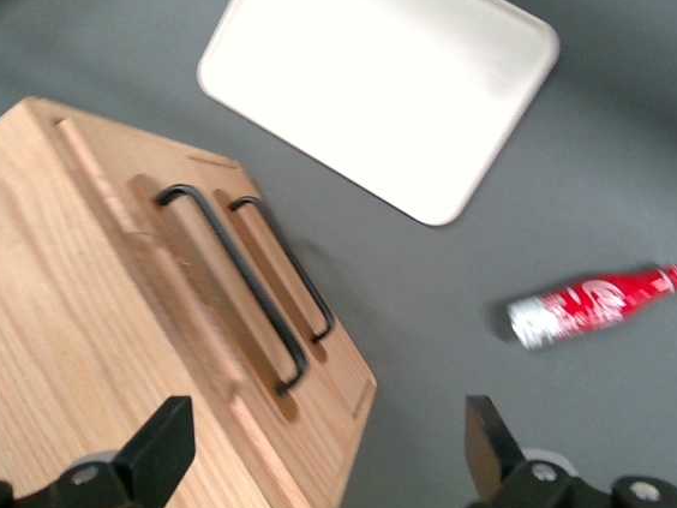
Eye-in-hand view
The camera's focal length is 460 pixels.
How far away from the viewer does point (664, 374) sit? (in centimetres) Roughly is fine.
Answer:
53 cm
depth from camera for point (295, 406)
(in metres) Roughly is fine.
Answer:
0.34 m
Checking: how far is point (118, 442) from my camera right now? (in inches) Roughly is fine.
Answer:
11 in
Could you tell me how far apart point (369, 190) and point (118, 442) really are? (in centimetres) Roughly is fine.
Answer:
39 cm
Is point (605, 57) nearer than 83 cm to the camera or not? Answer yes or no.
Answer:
yes
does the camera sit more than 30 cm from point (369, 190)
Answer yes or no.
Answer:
yes
